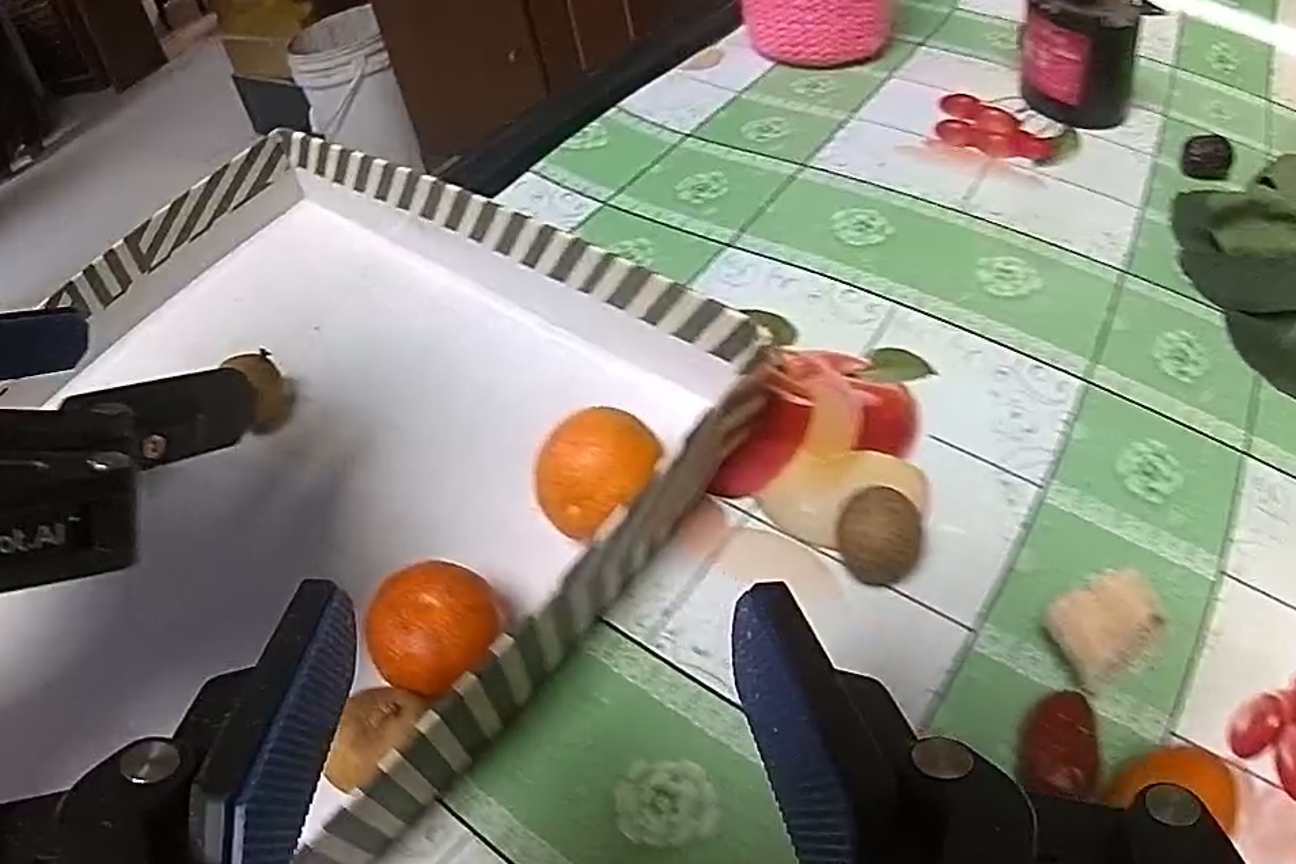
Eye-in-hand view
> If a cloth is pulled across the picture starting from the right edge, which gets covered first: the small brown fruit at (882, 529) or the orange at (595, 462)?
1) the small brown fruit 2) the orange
1) the small brown fruit
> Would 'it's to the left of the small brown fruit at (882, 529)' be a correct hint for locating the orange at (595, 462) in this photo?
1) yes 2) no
1) yes
